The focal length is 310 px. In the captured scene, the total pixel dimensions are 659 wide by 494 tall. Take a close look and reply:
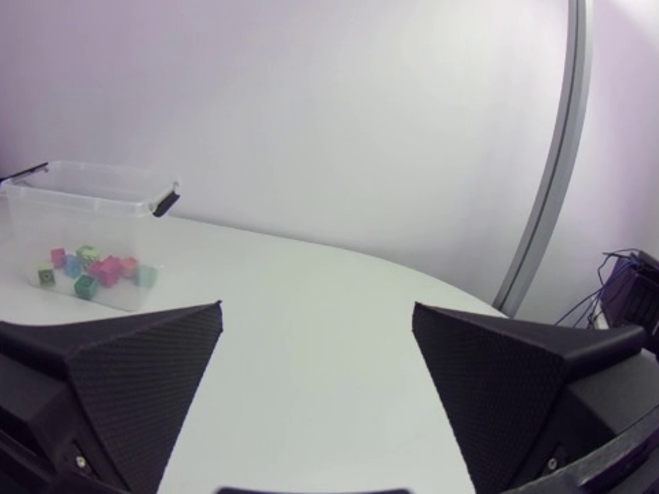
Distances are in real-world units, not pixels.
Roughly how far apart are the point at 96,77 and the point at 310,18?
60.3 cm

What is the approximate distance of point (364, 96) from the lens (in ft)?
2.244

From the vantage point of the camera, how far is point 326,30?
60.8 centimetres

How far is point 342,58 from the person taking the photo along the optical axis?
640 mm

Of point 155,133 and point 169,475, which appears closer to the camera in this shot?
point 169,475

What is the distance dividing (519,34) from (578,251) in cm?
76.9

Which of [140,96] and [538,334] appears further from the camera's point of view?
[140,96]

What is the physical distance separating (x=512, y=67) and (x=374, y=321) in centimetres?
77.2

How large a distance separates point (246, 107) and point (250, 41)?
167 millimetres

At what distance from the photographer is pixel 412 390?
0.394m

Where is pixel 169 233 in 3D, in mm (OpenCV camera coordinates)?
(-370, -27, 658)

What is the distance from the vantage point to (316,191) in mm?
773

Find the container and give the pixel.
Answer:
(88, 194)

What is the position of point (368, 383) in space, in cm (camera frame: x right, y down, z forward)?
(5.3, 18.5, 39.3)

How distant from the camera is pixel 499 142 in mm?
745

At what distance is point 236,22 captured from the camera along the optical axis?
57.9cm

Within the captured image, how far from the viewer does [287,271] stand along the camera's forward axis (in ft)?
2.088
